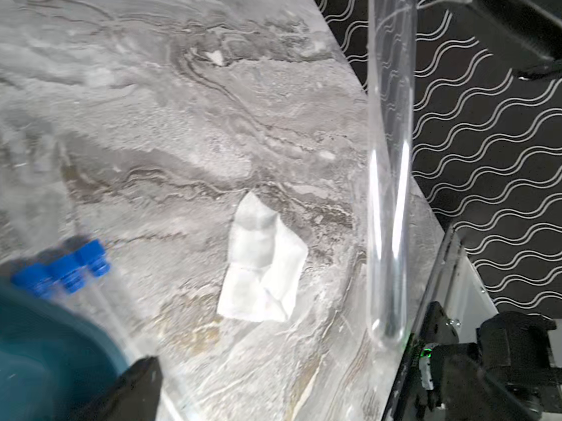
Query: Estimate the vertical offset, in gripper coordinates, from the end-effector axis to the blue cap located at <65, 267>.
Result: Down by 1.6 inches
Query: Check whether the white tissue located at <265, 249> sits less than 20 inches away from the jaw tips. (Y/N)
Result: Y
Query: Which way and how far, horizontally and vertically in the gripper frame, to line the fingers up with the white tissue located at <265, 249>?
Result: Left by 1.5 inches and down by 4.0 inches
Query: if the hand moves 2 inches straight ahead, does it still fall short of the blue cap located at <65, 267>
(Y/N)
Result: Y
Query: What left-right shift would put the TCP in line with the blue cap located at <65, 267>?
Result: Left by 5.6 inches
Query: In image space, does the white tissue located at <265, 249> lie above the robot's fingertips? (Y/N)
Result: Y
